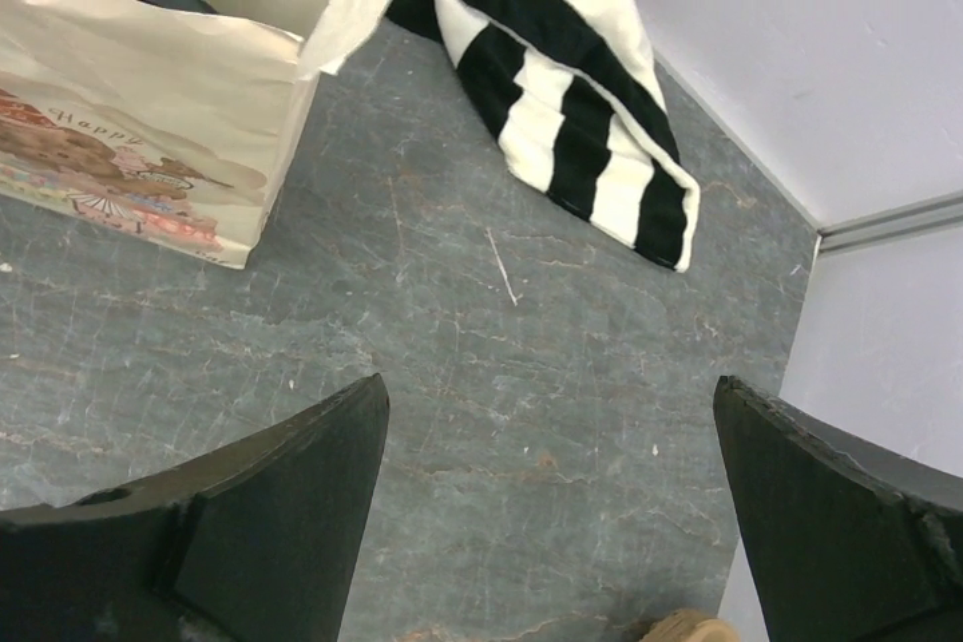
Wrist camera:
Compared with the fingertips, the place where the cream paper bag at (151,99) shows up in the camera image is higher.
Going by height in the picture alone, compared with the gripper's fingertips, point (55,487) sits lower.
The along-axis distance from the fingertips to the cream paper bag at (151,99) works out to 8cm.
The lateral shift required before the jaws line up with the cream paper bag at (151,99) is 12cm to the left.
